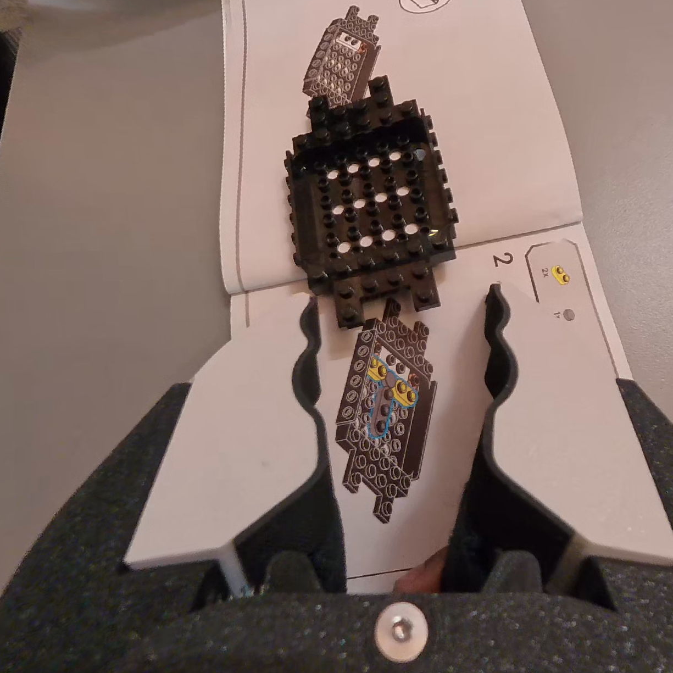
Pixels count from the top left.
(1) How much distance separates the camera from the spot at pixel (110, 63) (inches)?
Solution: It's 9.2 in away.
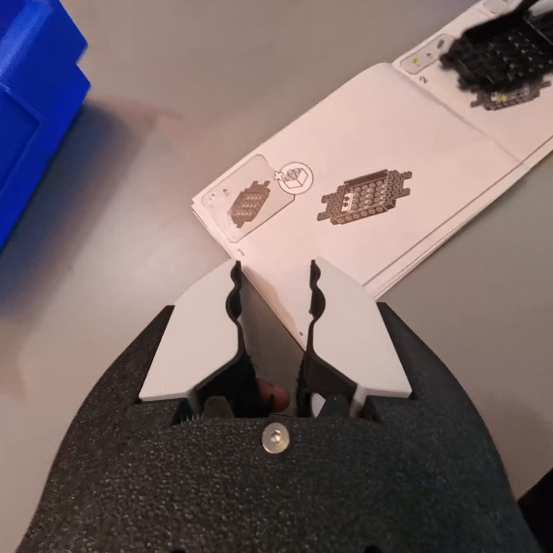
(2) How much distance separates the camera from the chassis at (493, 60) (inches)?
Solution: It's 6.7 in away.
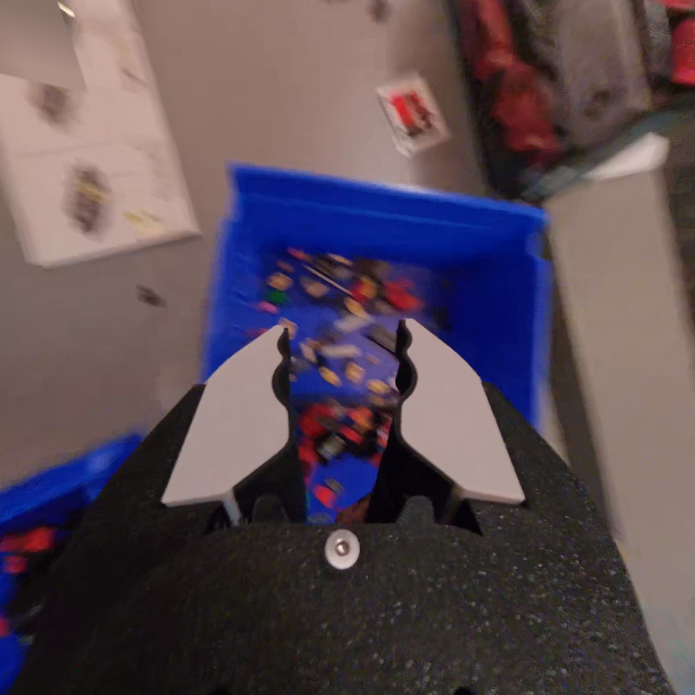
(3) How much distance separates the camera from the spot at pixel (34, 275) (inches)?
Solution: It's 9.5 in away.
